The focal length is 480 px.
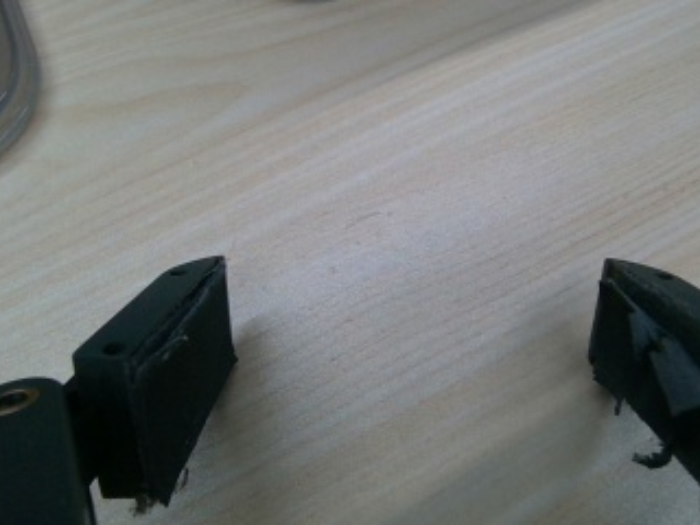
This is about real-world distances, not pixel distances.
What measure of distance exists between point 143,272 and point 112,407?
5.8 centimetres

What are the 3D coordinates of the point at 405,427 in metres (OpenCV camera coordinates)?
(0.011, 0.033, 0.095)

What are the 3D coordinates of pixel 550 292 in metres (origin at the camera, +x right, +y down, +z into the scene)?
(0.046, 0.007, 0.107)

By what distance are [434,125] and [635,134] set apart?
0.056 metres

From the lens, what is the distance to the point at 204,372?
80mm

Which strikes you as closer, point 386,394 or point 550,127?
point 386,394

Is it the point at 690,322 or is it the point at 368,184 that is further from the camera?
the point at 368,184

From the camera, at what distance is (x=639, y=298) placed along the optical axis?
74mm

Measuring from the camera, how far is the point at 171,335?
0.071m

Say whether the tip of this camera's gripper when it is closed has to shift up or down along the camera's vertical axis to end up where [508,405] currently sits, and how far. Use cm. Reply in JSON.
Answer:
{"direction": "down", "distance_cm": 2.2}

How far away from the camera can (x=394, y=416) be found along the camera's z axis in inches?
3.77

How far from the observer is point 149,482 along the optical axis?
6.4 cm

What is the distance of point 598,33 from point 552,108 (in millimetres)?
39

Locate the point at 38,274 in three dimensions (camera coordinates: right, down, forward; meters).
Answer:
(-0.074, 0.003, 0.115)

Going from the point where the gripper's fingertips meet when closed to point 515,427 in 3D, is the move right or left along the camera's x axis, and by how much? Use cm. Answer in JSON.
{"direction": "right", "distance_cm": 1.9}

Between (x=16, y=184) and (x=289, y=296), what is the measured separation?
81 millimetres

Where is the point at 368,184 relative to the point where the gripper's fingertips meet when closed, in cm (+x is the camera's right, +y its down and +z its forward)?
(-0.9, -2.8, 1.0)

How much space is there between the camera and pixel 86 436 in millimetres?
63

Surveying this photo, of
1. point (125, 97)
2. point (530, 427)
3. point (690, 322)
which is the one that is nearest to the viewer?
point (690, 322)

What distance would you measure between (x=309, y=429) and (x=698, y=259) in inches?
3.90

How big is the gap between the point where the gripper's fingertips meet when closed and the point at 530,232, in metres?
0.034

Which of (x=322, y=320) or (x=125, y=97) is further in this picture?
(x=125, y=97)

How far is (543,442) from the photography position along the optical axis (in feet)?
0.302

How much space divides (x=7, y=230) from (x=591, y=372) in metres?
0.142

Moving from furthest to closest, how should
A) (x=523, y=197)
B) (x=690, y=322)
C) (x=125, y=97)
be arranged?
(x=125, y=97), (x=523, y=197), (x=690, y=322)

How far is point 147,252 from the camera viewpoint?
4.58 inches

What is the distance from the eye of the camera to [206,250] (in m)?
0.116
